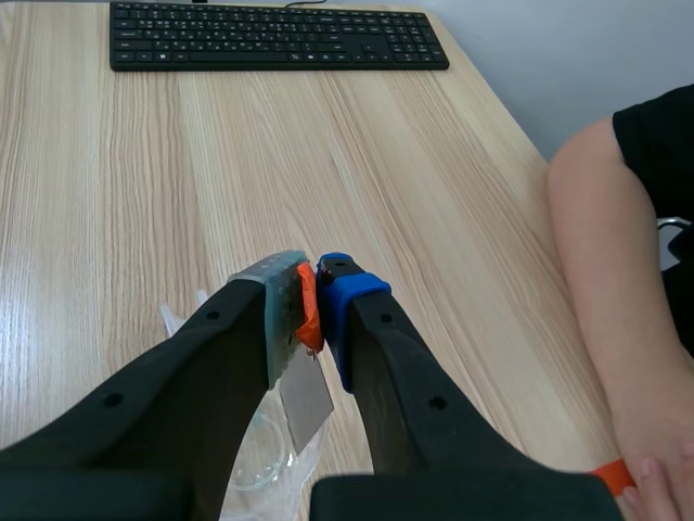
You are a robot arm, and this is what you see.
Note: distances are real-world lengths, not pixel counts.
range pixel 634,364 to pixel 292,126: 38.5 centimetres
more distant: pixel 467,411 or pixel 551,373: Pixel 551,373
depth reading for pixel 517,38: 62.0 centimetres
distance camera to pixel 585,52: 59.5 centimetres
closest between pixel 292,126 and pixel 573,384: Pixel 573,384
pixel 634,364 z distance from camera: 32.1 centimetres
